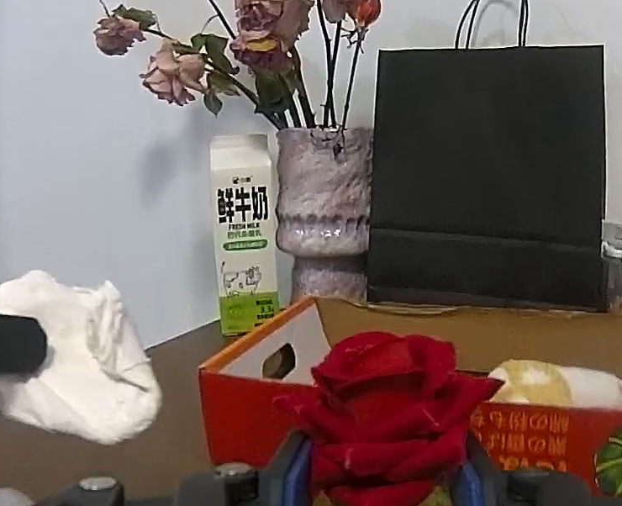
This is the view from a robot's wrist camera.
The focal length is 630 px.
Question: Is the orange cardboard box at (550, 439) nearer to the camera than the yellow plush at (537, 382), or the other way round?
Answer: The orange cardboard box.

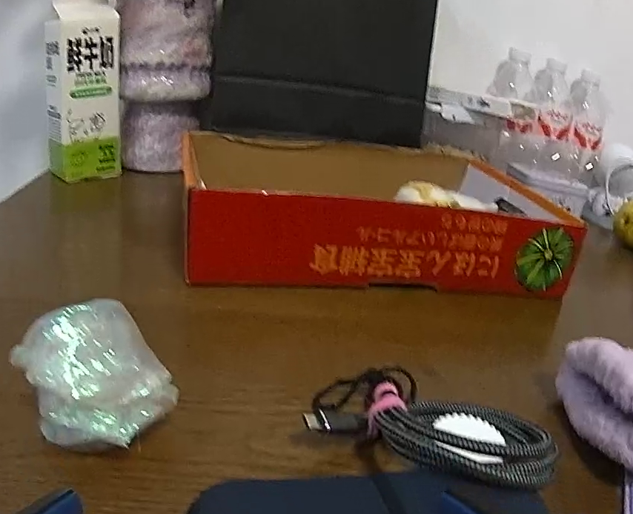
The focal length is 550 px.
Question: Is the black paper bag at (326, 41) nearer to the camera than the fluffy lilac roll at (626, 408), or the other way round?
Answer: The fluffy lilac roll.

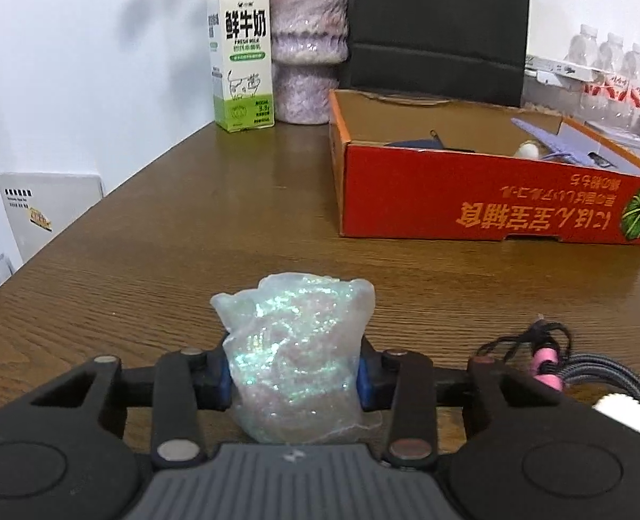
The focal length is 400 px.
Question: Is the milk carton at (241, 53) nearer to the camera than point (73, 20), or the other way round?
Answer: The milk carton at (241, 53).

